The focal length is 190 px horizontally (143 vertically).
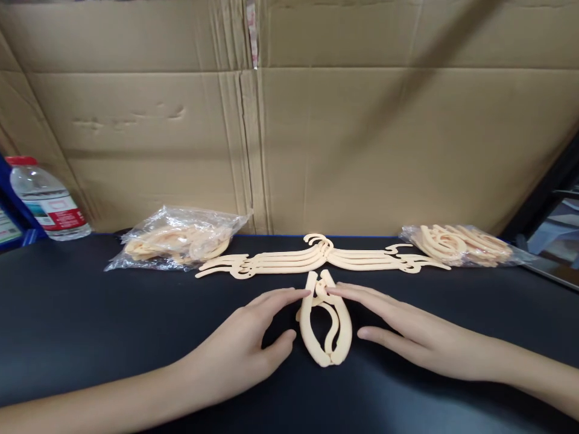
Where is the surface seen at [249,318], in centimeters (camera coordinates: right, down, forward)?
(-3.7, 12.6, 18.1)

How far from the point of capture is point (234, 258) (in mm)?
365

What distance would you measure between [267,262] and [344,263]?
0.142 meters

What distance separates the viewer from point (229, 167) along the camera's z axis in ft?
1.383

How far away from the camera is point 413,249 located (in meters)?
0.413

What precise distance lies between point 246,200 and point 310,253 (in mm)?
220

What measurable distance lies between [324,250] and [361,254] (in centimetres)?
7.3

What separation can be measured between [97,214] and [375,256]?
2.156ft

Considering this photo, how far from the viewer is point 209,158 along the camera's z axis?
41.4 centimetres

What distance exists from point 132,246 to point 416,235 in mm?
601

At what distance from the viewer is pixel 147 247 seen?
1.121ft

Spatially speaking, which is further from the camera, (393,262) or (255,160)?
(255,160)

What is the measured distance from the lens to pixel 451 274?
0.336 meters

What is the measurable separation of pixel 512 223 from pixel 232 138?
0.720 metres

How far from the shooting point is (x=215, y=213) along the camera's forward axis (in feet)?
1.455

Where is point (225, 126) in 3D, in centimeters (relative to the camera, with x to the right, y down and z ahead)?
(-12.6, -23.7, 38.2)

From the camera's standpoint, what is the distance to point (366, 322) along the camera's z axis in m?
0.216

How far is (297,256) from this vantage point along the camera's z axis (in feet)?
1.197

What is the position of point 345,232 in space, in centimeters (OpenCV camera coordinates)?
(14.1, 5.3, 48.1)
